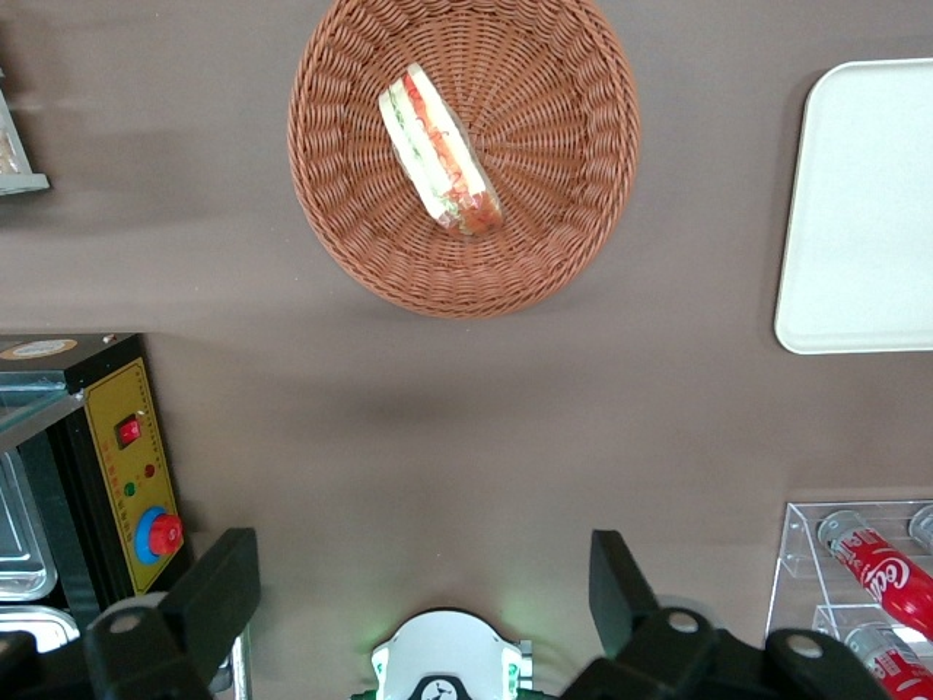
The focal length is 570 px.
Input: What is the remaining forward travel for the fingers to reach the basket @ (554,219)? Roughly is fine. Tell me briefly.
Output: Close to 38 centimeters.
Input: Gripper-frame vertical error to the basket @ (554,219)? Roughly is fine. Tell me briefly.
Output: Move 12 centimeters up.
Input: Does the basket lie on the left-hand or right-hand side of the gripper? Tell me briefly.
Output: Should be right.
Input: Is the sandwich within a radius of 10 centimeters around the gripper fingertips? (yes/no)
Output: No.
